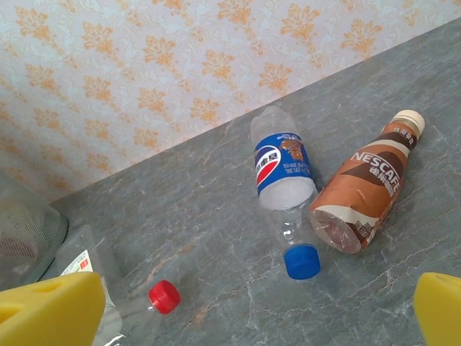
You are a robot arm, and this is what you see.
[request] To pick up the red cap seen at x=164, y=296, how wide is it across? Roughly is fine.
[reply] about 32 mm
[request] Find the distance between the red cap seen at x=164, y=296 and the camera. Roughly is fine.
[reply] about 316 mm
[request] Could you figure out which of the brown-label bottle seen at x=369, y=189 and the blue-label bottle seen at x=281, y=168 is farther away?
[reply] the blue-label bottle
